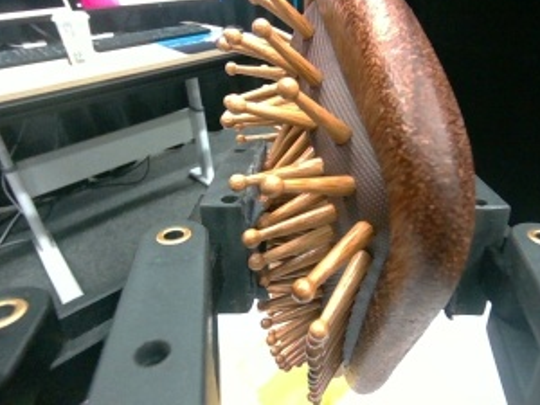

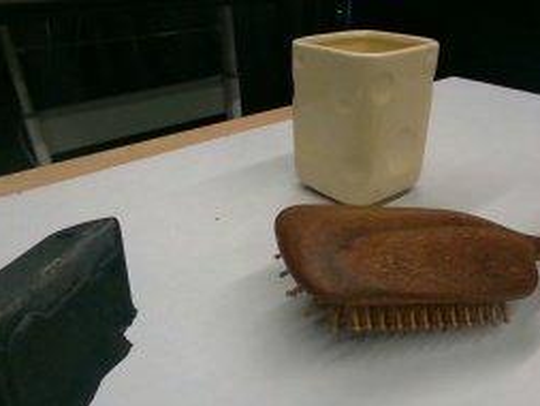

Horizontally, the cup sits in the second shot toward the right.
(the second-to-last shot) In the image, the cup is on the left.
